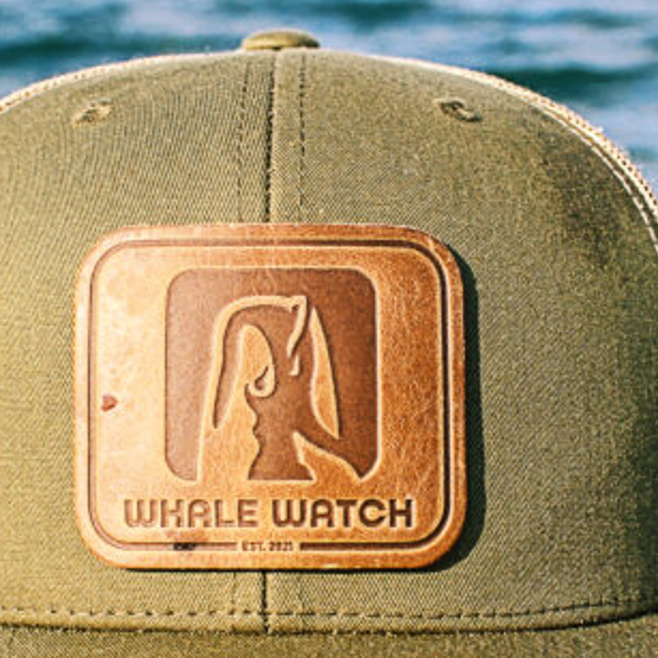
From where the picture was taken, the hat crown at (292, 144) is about 329 millimeters away.
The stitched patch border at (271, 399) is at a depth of 307 millimeters.
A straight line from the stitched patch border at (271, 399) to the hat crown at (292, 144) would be 53 millimeters long.
